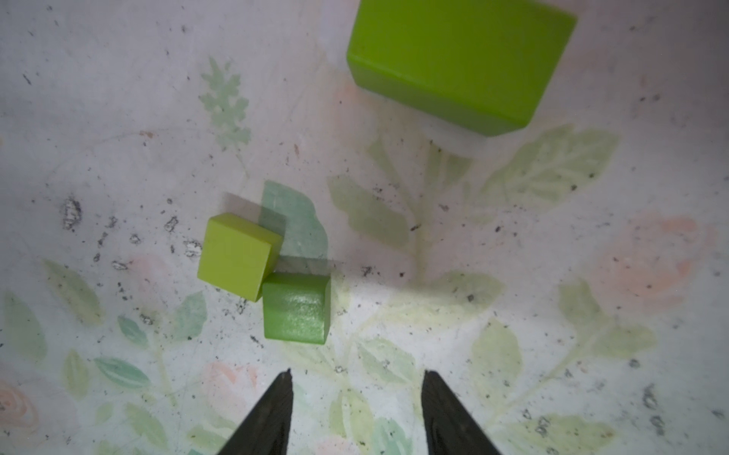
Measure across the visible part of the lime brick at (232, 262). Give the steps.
Actual span ≈ 3.2 cm
Endpoints: (222, 288), (250, 222)
Apparent span = sqrt((250 - 222)^2 + (288 - 222)^2) = 72 px
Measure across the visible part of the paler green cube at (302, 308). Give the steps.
Actual span ≈ 3.2 cm
Endpoints: (262, 306), (330, 310)
Apparent span = sqrt((330 - 262)^2 + (310 - 306)^2) = 68 px
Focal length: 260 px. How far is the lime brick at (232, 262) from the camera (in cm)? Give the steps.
Depth = focal length * actual span / apparent span = 260 * 3.2 / 72 = 11.6 cm
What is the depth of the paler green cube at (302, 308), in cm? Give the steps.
Depth = focal length * actual span / apparent span = 260 * 3.2 / 68 = 12.2 cm
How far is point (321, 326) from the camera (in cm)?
12.0
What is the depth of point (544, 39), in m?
0.07
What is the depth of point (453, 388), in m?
0.14
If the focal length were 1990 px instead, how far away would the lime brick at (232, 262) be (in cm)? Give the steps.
Depth = focal length * actual span / apparent span = 1990 * 3.2 / 72 = 88.4 cm
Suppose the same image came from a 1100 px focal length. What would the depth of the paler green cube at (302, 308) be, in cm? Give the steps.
Depth = focal length * actual span / apparent span = 1100 * 3.2 / 68 = 51.8 cm
